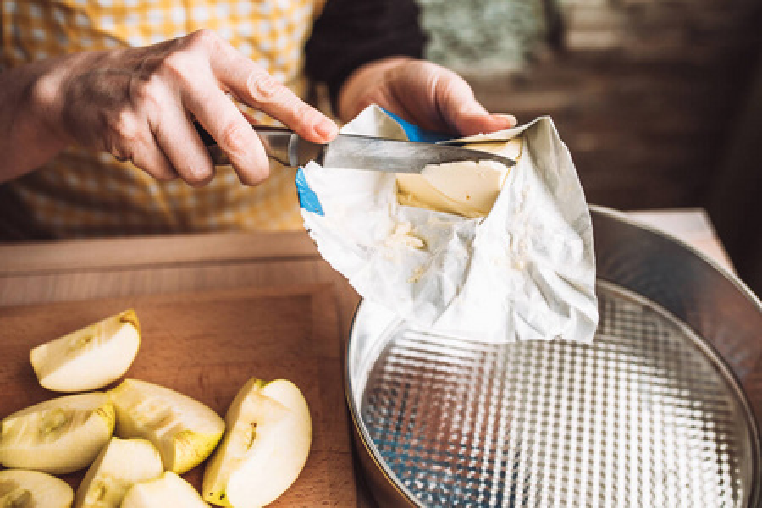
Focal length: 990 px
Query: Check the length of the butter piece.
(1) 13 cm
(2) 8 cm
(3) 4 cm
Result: (2) 8 cm
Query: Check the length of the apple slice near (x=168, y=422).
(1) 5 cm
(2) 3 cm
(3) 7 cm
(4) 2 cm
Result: (3) 7 cm
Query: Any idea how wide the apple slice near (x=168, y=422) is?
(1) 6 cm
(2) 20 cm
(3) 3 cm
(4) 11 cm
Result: (3) 3 cm
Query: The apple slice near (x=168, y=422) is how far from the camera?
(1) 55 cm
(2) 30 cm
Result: (1) 55 cm
